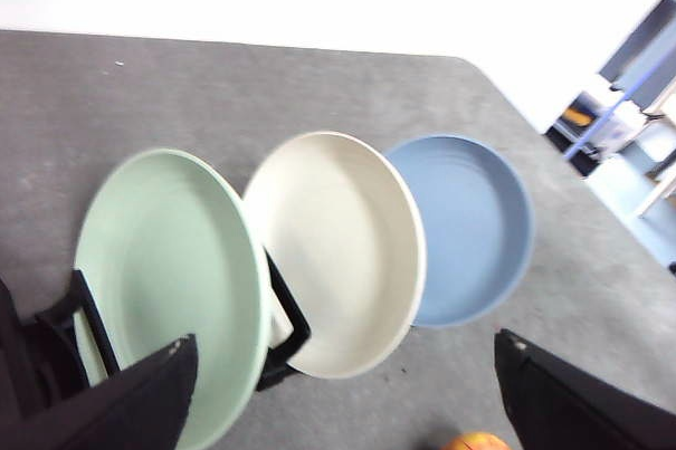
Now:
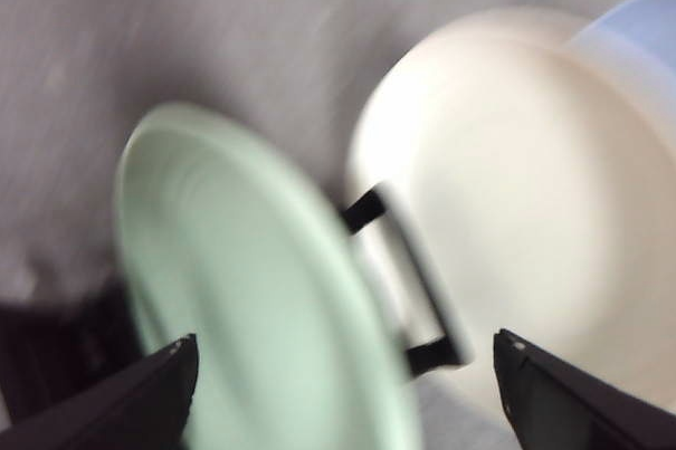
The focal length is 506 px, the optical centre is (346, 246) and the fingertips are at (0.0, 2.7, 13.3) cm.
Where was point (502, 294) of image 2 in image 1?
[324, 298]
